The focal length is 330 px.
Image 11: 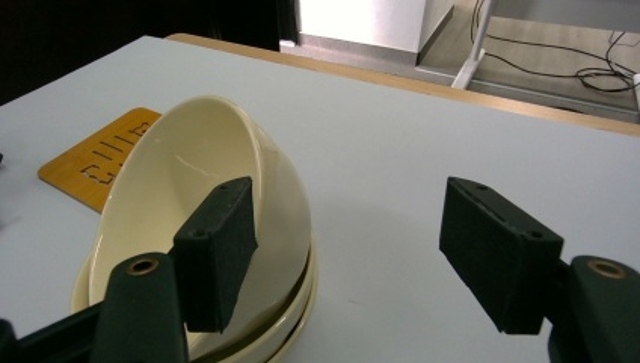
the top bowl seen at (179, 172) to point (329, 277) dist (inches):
5.3
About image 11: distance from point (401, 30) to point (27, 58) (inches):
65.6
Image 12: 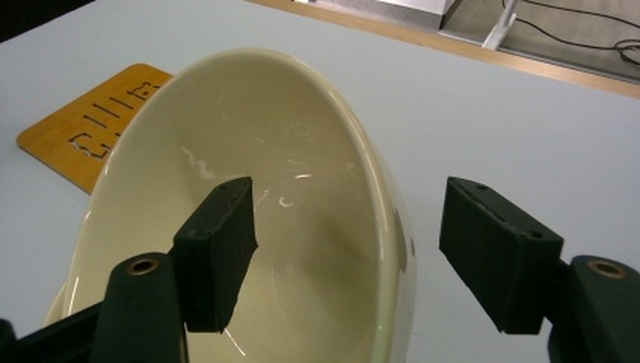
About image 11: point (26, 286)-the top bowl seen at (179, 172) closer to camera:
top bowl seen at (179, 172)
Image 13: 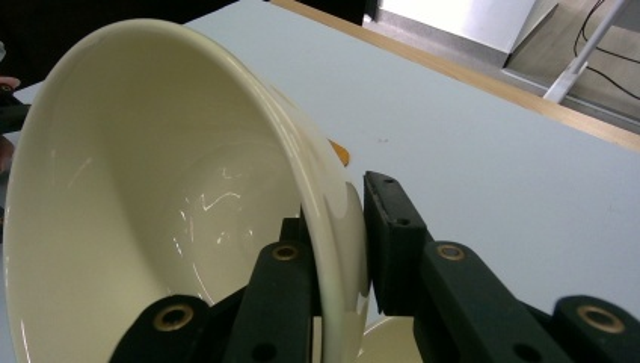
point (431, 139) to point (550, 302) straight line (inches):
6.4
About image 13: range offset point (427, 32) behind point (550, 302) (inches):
64.7
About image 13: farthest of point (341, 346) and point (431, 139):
point (431, 139)
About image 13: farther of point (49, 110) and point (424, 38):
point (424, 38)
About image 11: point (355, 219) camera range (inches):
11.5
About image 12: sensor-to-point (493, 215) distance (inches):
3.0
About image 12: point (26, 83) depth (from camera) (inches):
13.6
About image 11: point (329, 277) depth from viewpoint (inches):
10.0
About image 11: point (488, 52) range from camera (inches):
79.1
